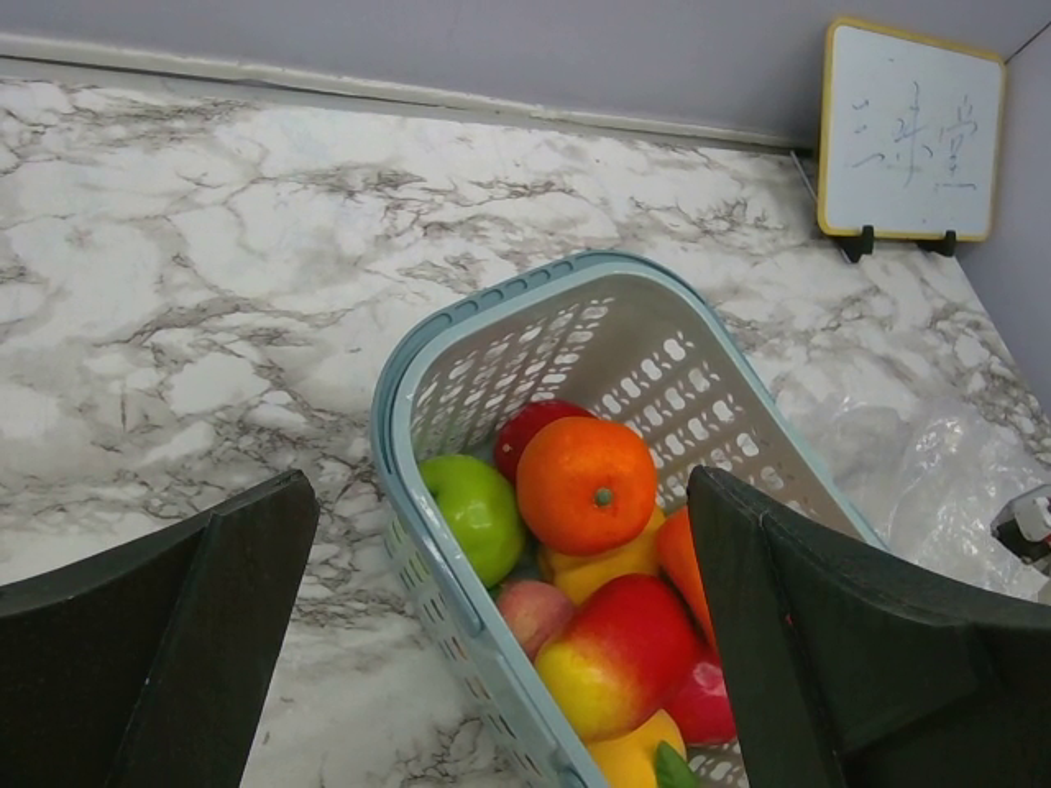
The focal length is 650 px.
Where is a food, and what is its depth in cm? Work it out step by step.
Location: (585, 468)
Opposite edges: (518, 486), (656, 486)
Apparent size = 656 - 518 = 138 px
Physical size ≈ 7.3 cm
Depth = focal length × physical size / apparent size = 650 × 7.3 / 138 = 34.4 cm
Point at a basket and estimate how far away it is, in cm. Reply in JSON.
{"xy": [603, 332], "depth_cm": 36.9}
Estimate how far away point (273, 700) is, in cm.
34.4
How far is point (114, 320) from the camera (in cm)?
39.8
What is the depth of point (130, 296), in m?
0.408
